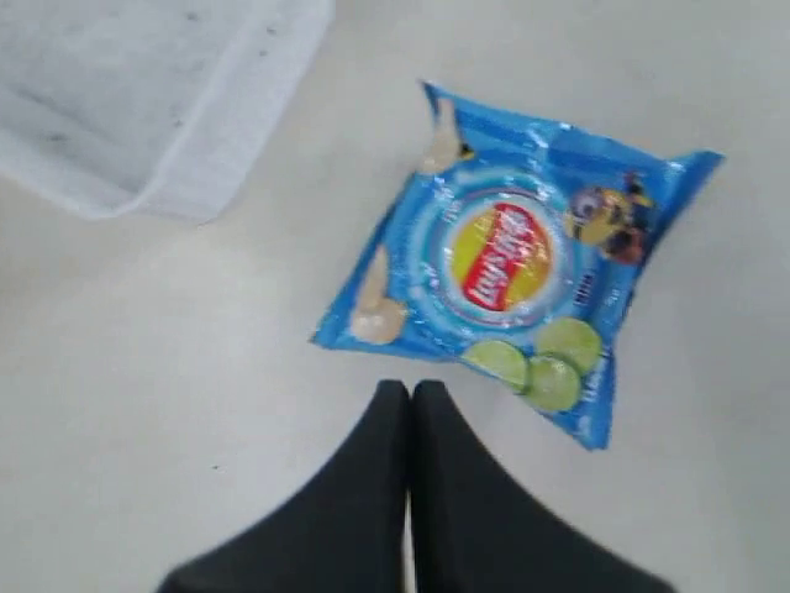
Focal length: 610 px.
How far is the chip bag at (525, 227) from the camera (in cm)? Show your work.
Real span ≈ 10.1 cm
Edges: (469, 366), (567, 123)
Apparent span = √((567 - 469)² + (366 - 123)²) = 262 px
Distance from the camera = focal length · real span / apparent span = 610 · 10.1 / 262 = 23.5 cm
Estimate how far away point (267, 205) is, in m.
0.290
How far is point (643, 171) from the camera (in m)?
0.232
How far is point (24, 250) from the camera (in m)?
0.298
